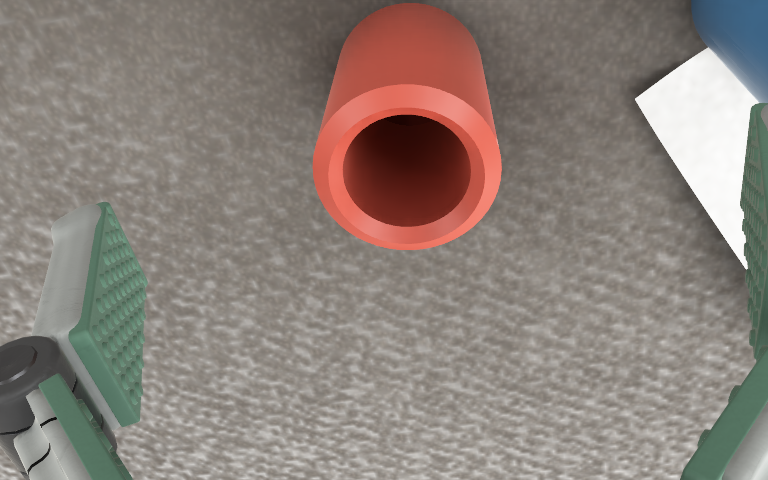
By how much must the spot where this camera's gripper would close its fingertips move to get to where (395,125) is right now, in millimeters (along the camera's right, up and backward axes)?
(-4, 27, -59)

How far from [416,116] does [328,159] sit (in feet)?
0.221

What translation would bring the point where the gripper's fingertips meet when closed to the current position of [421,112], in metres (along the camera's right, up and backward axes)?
(0.001, 0.019, 0.006)

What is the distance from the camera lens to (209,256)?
0.254m

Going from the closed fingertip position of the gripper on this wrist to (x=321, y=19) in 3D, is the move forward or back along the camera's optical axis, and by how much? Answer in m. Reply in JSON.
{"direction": "forward", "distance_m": 0.045}

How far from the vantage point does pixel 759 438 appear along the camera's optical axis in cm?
7.9

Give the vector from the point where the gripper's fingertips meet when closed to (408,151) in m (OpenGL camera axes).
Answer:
(-0.001, 0.017, -0.046)

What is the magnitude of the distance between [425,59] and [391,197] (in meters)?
0.037

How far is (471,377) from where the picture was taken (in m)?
0.284

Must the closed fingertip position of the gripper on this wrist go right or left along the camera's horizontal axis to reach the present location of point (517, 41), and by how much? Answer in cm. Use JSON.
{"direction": "right", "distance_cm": 3.1}

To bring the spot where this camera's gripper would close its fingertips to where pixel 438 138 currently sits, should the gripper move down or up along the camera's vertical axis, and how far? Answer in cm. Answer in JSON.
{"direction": "up", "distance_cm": 2.1}

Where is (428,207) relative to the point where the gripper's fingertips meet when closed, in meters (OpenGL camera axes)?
(0.004, -0.001, -0.018)

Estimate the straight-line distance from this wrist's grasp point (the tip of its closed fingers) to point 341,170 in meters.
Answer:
0.020

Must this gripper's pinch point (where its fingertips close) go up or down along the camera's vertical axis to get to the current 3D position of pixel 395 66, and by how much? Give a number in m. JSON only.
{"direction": "up", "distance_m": 0.031}

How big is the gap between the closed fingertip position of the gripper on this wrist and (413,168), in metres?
0.039

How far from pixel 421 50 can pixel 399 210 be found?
0.040 m

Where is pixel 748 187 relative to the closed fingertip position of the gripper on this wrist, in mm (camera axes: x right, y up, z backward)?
(64, 1, 20)

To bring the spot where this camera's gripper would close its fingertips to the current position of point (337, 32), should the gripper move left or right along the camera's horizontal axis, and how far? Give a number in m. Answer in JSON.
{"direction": "left", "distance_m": 0.021}

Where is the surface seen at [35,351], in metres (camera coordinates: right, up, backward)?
(-0.058, -0.019, -0.116)

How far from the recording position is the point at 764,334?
11.4cm
